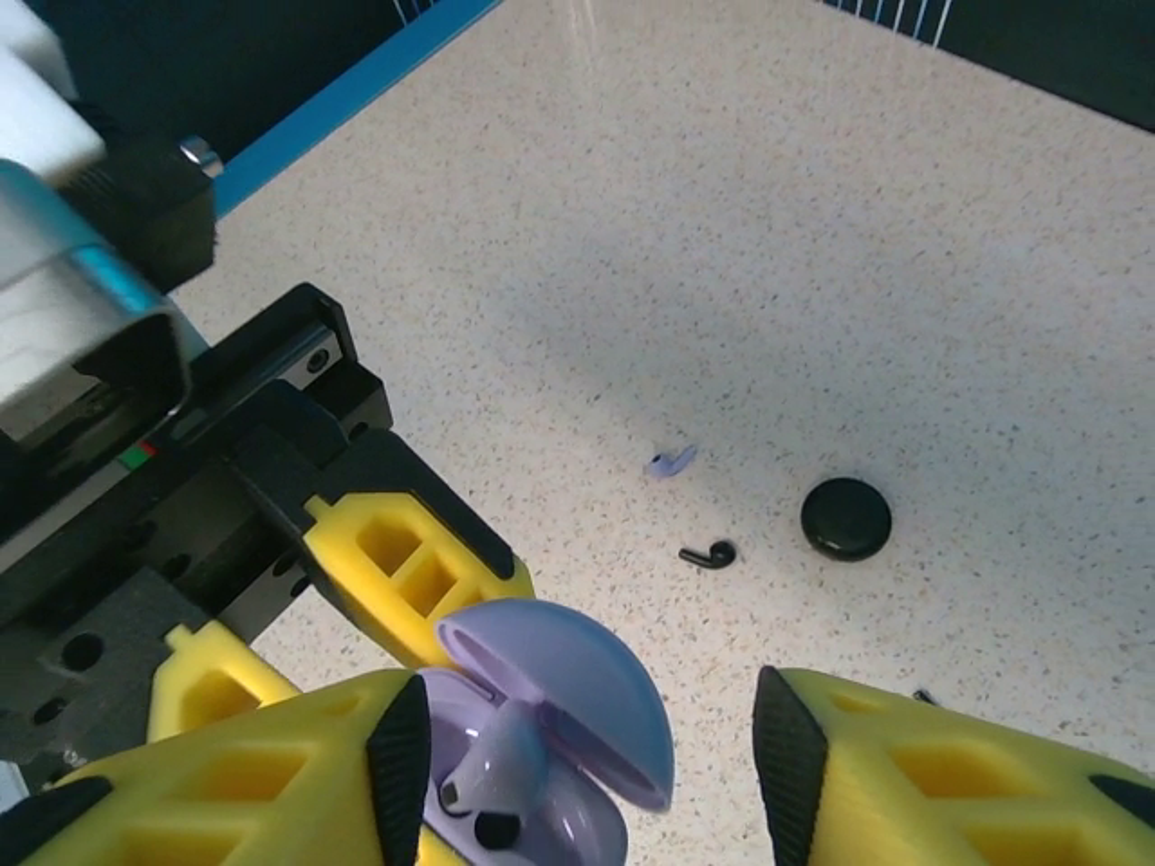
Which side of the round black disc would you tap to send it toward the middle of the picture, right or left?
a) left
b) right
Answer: b
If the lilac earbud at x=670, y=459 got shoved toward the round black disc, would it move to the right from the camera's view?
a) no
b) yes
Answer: b
